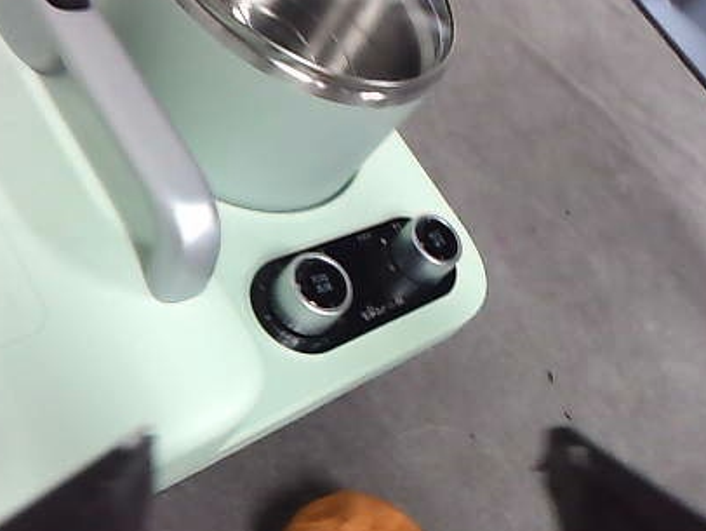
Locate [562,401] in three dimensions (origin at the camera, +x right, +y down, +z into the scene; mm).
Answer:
(133, 86, 502)

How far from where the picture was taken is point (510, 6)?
0.762 meters

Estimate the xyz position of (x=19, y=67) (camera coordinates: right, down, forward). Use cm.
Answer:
(-13.1, -7.8, 31.2)

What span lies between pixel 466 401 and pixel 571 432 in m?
0.077

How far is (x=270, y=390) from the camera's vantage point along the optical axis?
0.328 metres

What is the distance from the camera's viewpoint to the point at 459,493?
0.423 m

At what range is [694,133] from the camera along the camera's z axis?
81.5 centimetres

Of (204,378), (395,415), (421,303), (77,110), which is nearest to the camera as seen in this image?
(204,378)

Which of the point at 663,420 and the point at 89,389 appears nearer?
the point at 89,389

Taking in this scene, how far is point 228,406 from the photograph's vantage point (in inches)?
10.98

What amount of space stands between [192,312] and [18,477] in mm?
82

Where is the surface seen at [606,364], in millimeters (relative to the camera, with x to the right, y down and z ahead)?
(174, 68, 544)

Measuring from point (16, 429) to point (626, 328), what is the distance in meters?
0.454

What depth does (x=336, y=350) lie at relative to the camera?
358 millimetres

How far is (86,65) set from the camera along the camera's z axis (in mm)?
281

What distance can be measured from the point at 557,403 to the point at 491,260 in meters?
0.106

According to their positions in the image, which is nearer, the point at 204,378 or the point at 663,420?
the point at 204,378

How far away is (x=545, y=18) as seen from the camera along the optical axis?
0.786 meters

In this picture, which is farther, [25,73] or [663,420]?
[663,420]

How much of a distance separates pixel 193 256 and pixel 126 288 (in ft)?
0.095

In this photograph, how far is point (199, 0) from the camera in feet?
0.993

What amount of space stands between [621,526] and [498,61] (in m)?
0.644

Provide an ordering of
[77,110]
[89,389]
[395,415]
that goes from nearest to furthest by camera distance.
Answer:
[89,389] → [77,110] → [395,415]
